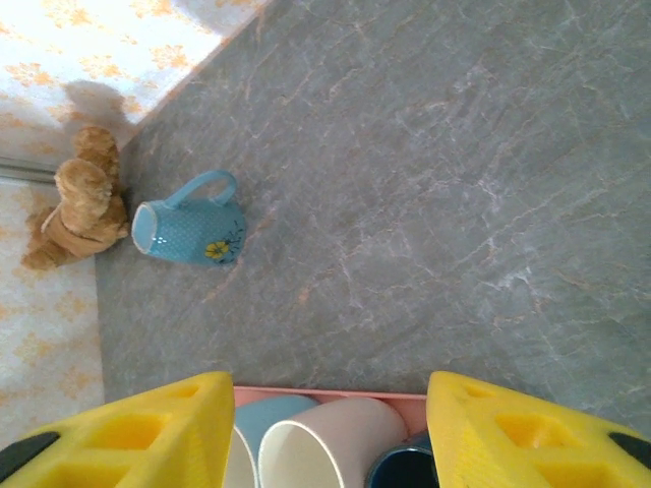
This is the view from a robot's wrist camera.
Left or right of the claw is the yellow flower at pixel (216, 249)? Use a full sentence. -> Measured against the claw, the yellow flower at pixel (216, 249) lies left.
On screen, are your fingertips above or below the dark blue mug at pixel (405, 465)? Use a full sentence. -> The fingertips appear above the dark blue mug at pixel (405, 465) in the photo.
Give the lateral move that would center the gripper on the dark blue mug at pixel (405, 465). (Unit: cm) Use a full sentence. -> The off-center distance of the dark blue mug at pixel (405, 465) from the gripper centerline is 5.1cm right.
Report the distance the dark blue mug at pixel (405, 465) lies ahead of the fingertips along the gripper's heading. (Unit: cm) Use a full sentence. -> Projected onto the approach axis, the distance from the fingertips to the dark blue mug at pixel (405, 465) comes to 10.7cm.
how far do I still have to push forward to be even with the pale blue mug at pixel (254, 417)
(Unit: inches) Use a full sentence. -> Looking down the gripper's axis, the fingertips are behind the pale blue mug at pixel (254, 417) by 6.2in.
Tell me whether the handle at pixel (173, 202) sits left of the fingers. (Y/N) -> Y.
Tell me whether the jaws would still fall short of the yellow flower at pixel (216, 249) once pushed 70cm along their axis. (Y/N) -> N.
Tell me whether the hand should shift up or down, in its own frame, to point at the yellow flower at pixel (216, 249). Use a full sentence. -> To aim directly at the yellow flower at pixel (216, 249), the end effector must shift, in its own frame, down.
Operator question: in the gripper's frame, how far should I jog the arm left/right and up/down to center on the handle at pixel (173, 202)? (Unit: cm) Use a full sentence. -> Aligning the claw with the handle at pixel (173, 202) in the gripper's own frame takes 16.6cm left and 7.5cm down.
